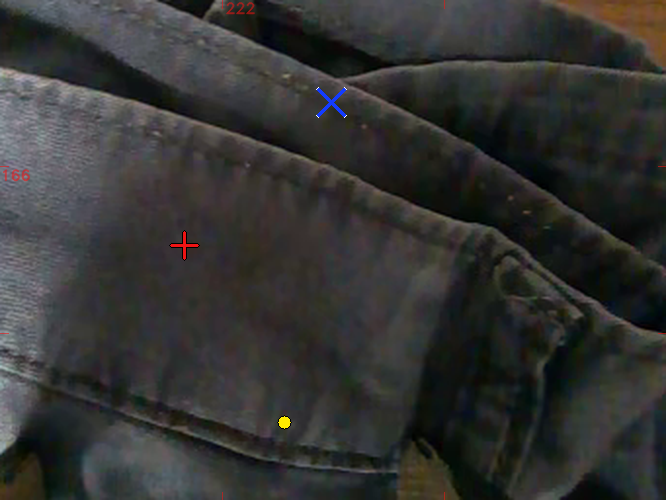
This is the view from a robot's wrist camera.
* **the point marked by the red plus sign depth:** 3.3 inches.
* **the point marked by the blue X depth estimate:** 3.4 inches.
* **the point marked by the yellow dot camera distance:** 3.6 inches.
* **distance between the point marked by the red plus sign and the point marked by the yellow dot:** 1.2 inches.
